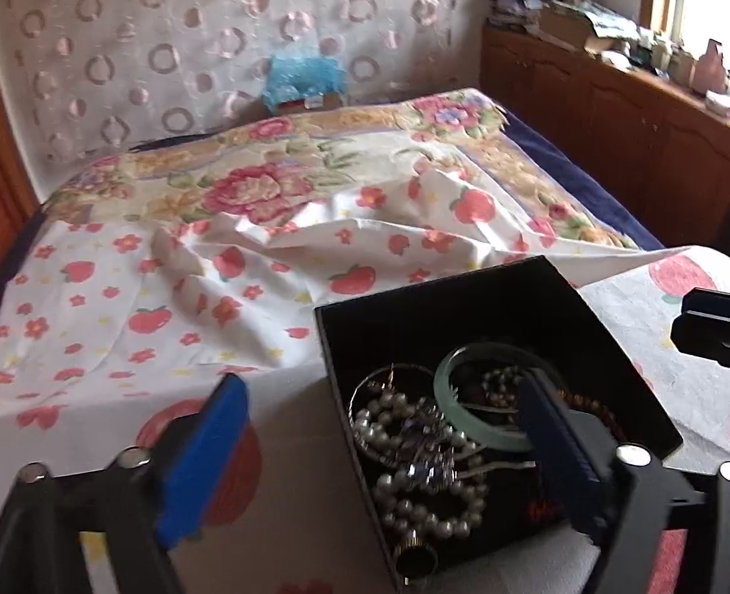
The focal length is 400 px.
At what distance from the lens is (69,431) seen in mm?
189

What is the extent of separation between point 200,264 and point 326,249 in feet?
0.743

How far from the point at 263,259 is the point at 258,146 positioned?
526mm

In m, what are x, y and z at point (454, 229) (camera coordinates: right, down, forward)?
(0.153, -0.114, 0.658)

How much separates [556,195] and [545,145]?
0.931 ft

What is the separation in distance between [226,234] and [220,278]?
0.111 meters

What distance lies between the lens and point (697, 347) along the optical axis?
0.115 m

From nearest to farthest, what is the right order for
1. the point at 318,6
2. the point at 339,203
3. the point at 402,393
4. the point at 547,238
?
1. the point at 402,393
2. the point at 547,238
3. the point at 339,203
4. the point at 318,6

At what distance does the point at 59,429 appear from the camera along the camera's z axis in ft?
0.619

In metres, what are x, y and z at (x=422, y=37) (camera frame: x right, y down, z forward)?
(0.270, -1.271, 1.634)

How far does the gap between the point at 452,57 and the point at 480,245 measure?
5.508 ft

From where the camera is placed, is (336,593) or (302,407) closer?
(336,593)

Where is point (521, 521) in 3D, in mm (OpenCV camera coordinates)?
(71, 105, 153)

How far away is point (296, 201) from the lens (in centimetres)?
84.5

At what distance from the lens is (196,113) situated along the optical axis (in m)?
1.612

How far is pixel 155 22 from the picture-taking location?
1.244 metres

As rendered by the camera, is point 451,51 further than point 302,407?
Yes

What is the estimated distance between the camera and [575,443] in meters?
0.076

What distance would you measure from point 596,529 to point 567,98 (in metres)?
1.770

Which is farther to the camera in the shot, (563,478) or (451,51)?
(451,51)

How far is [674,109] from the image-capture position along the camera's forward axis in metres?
0.894

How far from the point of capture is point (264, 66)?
1.586m

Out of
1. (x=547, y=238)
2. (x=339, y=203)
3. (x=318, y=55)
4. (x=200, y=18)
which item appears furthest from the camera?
(x=318, y=55)
